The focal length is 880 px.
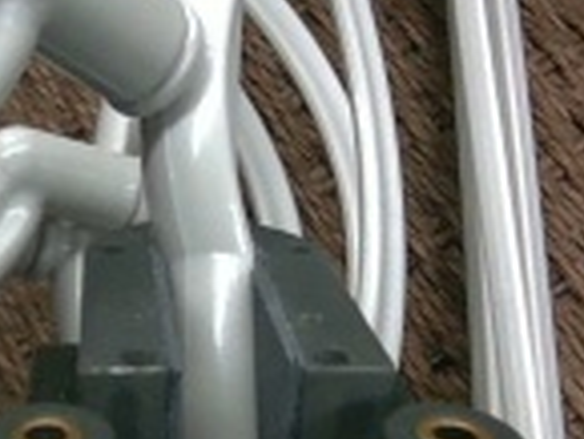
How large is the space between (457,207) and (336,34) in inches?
2.10

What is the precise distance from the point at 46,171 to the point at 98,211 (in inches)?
0.52

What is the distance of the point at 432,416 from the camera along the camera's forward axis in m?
0.078

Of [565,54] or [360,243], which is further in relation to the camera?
[565,54]

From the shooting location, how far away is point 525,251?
19.7 cm

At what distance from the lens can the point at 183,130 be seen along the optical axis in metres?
0.102

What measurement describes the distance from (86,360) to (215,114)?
3.9cm

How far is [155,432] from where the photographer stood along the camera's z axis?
0.076 meters

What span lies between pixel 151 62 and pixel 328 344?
0.036 m

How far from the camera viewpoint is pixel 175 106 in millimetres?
102

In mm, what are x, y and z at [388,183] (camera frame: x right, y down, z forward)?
(21, -8, 208)

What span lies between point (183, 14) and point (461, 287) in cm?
14.2

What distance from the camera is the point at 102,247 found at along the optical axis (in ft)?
0.334

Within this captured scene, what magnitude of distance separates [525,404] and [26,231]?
0.114m

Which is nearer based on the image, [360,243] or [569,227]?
[360,243]

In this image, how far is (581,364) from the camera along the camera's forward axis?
0.218 meters

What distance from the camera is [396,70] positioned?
0.813 feet

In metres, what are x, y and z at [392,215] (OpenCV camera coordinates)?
(0.021, -0.001, 0.204)

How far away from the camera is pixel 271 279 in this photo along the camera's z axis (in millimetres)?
95

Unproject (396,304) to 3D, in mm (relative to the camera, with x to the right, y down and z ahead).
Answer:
(21, 18, 195)
